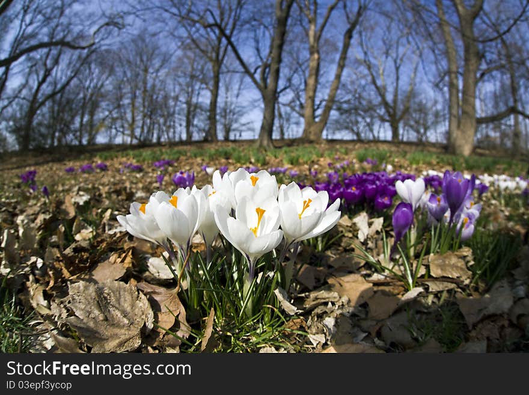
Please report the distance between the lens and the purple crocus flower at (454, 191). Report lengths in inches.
14.8 inches.
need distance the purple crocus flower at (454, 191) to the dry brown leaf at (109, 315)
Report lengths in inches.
13.3 inches.
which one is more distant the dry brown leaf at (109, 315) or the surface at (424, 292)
The surface at (424, 292).
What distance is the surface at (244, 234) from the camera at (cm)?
23.6 centimetres.
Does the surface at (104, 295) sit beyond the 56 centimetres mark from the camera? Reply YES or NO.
NO.
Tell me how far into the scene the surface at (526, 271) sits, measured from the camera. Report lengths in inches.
16.0 inches.
